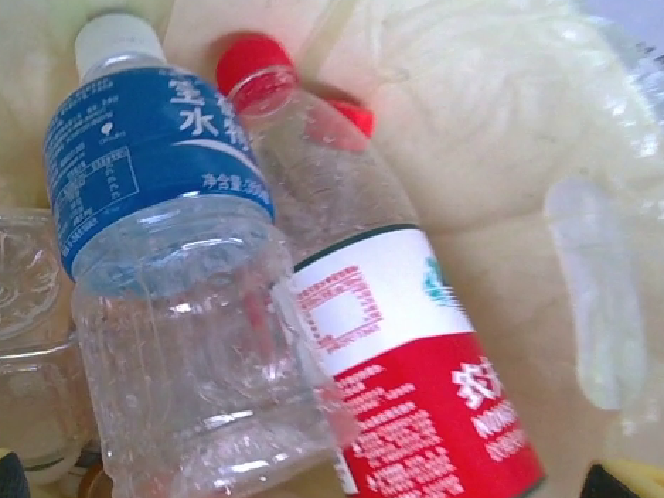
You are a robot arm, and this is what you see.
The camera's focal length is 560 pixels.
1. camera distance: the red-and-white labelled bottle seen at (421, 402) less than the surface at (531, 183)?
Yes.
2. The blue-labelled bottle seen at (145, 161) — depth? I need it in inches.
5.7 inches.
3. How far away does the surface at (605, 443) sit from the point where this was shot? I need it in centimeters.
20.3 centimeters.
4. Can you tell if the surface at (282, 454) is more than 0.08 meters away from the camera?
Yes.
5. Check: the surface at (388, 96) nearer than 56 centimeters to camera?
Yes.
